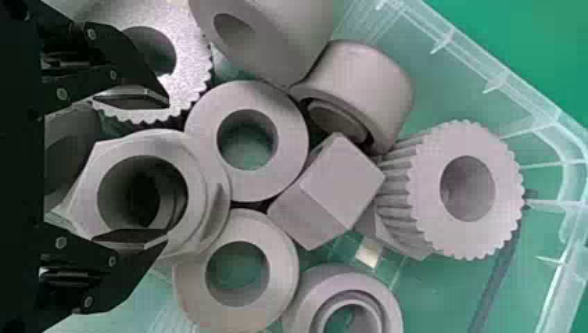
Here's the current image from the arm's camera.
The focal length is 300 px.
Tell me the width of the faceted block in the real world. Measure in inches. Just the number.

2

How much length does the faceted block have, in inches? Just the number.

3

Straight-line distance, the toothed cylinder near (505, 188) to the faceted block near (347, 178), in inches? Just the number.

5

